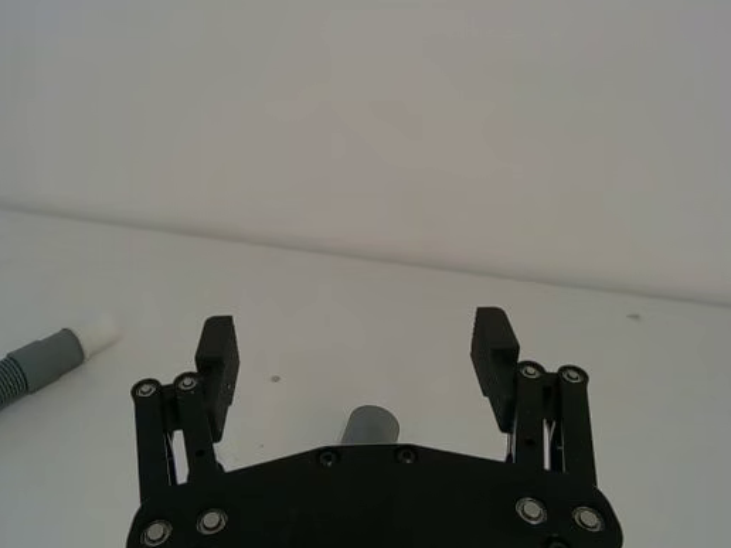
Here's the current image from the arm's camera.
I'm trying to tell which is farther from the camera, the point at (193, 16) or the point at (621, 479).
the point at (193, 16)
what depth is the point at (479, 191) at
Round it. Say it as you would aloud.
forty-two centimetres
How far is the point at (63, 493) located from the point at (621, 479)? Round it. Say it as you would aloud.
twenty-nine centimetres
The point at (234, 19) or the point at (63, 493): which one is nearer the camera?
the point at (63, 493)
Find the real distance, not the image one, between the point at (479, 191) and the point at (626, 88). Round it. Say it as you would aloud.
twelve centimetres
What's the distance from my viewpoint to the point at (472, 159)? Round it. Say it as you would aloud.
forty centimetres
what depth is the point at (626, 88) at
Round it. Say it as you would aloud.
thirty-five centimetres
